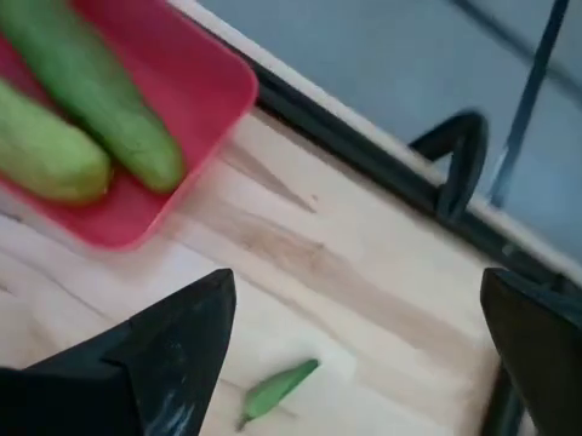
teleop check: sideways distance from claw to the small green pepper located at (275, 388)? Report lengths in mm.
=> left by 40
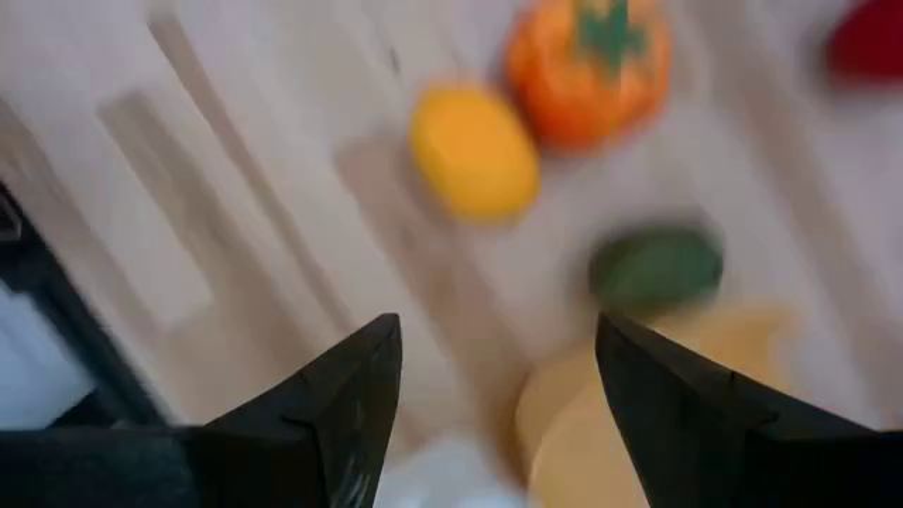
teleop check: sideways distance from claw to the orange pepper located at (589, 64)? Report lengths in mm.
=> right by 45
